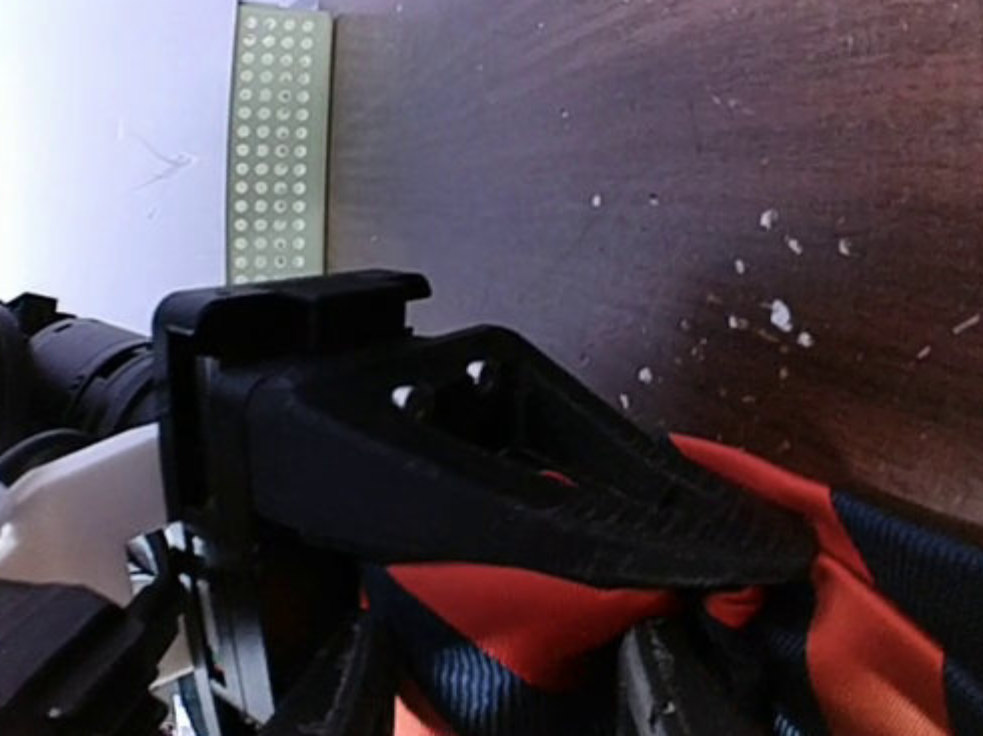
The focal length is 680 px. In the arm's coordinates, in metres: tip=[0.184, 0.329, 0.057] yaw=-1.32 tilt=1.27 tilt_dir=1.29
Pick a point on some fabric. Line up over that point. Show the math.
Fabric: pixel (925, 645)
Going straight down, the gripper lands at: (503, 639)
Error right in the image ≈ 0.046 m
Error up in the image ≈ 0.006 m
Image right, in the arm's axes = (cos(yaw), sin(yaw)) = (cos(-1.32), sin(-1.32)) = (0.248, -0.969)
Image up, in the arm's axes = (-sin(yaw), cos(yaw)) = (0.969, 0.248)
Move = error right * image right + error up * image up = 0.046 * (0.248, -0.969) + 0.006 * (0.969, 0.248) = (0.017, -0.043) m
Target = tip + move = (0.184, 0.329) + (0.017, -0.043) = (0.201, 0.286) m
Distance to move = sqrt(0.017^2 + (-0.043)^2) = 0.046 m
Already lined up (within 0.02 m)? 0.046 >= 0.02, so no
